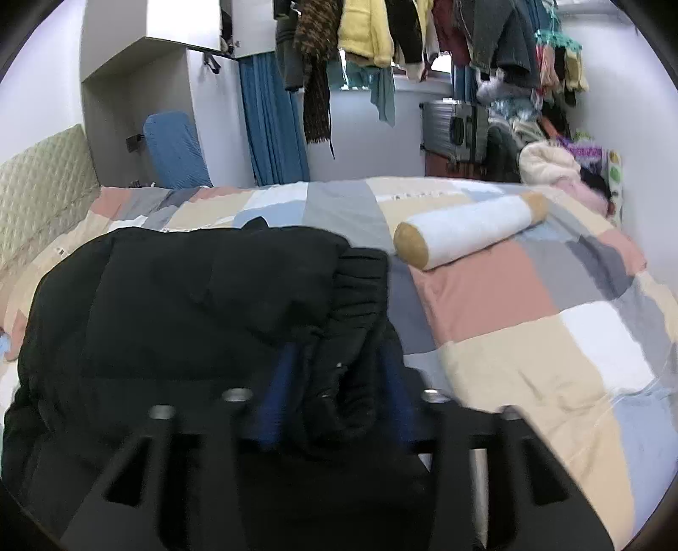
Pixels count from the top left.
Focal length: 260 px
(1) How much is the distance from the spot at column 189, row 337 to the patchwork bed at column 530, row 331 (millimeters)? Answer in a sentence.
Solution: Measured point to point, the spot at column 189, row 337 and the patchwork bed at column 530, row 331 are 362 millimeters apart.
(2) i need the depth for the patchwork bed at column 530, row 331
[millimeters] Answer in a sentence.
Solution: The range from the camera to the patchwork bed at column 530, row 331 is 264 millimeters.
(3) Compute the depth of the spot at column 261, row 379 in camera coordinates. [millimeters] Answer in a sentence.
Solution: The spot at column 261, row 379 has a depth from the camera of 85 millimeters.
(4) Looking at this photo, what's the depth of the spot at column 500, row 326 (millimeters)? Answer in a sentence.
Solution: In camera coordinates, the spot at column 500, row 326 has a depth of 277 millimeters.
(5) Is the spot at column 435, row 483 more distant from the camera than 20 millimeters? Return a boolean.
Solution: true
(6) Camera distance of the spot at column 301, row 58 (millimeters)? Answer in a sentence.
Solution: The spot at column 301, row 58 appears at a camera distance of 1046 millimeters.
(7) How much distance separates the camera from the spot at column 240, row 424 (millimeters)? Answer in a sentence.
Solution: The camera is separated from the spot at column 240, row 424 by 63 millimeters.
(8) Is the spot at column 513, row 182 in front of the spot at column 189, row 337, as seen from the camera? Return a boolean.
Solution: false
